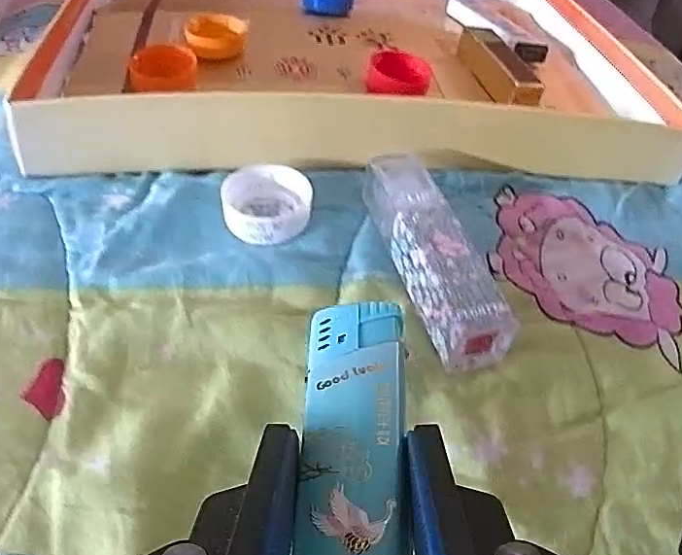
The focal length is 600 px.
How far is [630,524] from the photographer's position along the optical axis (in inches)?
5.56

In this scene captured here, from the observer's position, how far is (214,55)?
266 millimetres

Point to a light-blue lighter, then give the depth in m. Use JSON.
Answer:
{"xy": [351, 477], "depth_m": 0.116}

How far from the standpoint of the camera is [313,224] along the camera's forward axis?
0.682 ft

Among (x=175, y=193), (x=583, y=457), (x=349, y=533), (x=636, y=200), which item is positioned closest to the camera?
(x=349, y=533)

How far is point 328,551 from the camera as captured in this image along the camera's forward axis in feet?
0.350

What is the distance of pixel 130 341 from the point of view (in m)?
0.164

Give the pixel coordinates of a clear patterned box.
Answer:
[446,261]

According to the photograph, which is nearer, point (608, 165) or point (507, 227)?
point (507, 227)

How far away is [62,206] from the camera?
20.0cm

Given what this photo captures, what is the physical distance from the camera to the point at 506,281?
7.90 inches

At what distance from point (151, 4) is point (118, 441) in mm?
270

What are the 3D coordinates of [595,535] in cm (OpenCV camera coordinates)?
(6.7, 6.8, 13.9)

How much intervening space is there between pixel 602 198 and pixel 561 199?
2.2 cm

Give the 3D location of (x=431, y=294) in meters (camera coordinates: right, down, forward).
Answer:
(0.026, 0.005, 0.174)

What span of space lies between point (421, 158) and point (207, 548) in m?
0.181

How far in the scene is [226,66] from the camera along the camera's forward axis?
0.270m

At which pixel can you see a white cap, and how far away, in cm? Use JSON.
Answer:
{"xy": [267, 201], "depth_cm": 21.1}

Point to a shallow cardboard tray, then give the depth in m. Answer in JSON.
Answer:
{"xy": [349, 132], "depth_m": 0.218}

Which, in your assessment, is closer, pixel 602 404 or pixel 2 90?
pixel 602 404

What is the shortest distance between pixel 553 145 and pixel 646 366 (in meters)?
0.101

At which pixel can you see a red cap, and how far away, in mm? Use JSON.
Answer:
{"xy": [398, 72], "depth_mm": 281}
